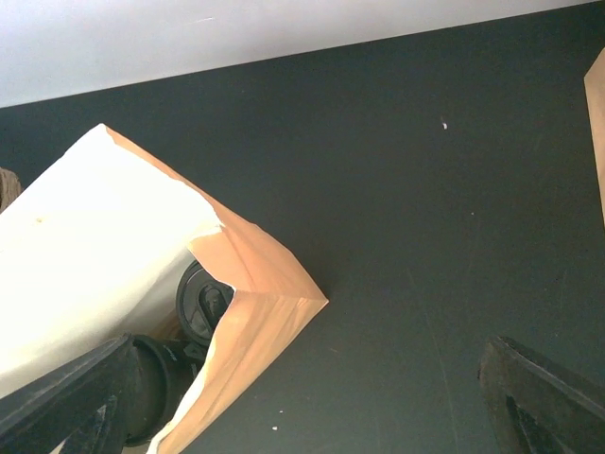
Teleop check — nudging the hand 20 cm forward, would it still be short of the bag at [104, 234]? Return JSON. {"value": false}
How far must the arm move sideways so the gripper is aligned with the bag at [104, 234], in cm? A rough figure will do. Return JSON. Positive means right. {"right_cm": -13}
